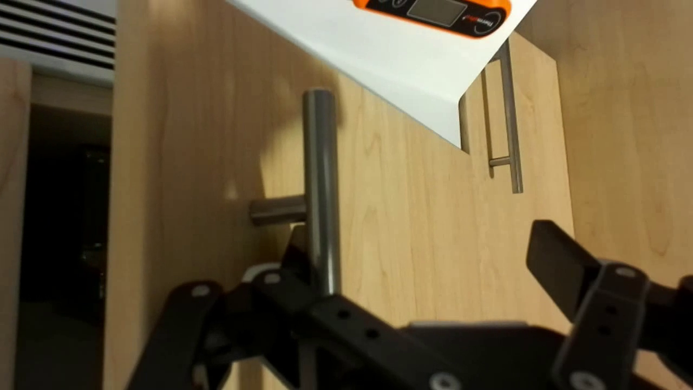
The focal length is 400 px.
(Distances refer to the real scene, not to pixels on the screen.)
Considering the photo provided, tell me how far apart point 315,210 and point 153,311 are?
0.181 feet

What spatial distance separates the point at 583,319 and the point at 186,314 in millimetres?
93

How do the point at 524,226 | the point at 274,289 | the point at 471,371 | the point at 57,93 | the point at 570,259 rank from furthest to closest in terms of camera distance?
the point at 524,226 > the point at 57,93 > the point at 570,259 > the point at 274,289 > the point at 471,371

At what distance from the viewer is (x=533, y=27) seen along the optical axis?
71.2 cm

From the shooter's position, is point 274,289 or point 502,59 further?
point 502,59

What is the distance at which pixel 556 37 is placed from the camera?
0.683m

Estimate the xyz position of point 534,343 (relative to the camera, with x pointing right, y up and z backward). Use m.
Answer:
(0.042, -0.034, -0.090)

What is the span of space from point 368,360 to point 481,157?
42.0 centimetres

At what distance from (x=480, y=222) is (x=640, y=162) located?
1.079ft

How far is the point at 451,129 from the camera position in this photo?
442 millimetres

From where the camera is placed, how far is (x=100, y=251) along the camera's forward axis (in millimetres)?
264

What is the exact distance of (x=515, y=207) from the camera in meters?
0.508

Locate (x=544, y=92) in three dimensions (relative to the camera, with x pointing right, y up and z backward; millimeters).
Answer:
(308, 163, -626)

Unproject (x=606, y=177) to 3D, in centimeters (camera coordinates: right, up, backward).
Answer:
(39.9, 2.8, -61.6)

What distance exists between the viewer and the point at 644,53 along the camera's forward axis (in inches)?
23.24

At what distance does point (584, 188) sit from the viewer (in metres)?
0.637

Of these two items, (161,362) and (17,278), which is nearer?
(161,362)

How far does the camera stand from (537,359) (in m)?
0.085

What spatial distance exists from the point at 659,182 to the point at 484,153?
0.302 m

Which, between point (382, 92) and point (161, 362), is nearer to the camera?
point (161, 362)

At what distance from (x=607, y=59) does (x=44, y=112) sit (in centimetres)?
72.3

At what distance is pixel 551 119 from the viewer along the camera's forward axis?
634 millimetres

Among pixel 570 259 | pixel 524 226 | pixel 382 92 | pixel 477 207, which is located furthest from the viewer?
pixel 524 226
